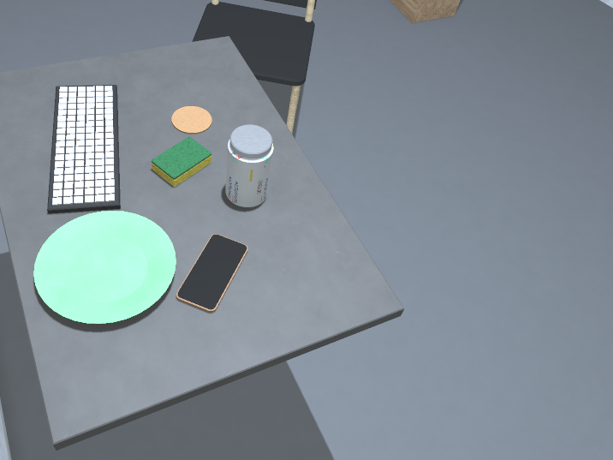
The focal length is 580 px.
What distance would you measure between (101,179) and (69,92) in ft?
0.88

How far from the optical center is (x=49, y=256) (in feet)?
3.29

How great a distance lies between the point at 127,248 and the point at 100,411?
0.30 m

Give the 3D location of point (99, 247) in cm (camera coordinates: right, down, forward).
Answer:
(-37.4, 3.3, 104.1)

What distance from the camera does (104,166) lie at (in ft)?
3.76

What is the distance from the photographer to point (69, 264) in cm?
101.2

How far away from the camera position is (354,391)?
1874 millimetres

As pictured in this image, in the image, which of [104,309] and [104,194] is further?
[104,194]

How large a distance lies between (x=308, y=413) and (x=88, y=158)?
1.07 meters

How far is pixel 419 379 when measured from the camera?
1.93 metres

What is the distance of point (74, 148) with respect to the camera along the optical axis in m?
1.16

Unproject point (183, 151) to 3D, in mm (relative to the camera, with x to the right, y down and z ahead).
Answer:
(-253, -162, 1184)

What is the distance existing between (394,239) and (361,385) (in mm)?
636

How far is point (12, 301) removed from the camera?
1.89 meters

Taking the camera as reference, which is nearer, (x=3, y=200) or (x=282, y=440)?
(x=3, y=200)

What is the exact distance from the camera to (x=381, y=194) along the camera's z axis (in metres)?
2.42
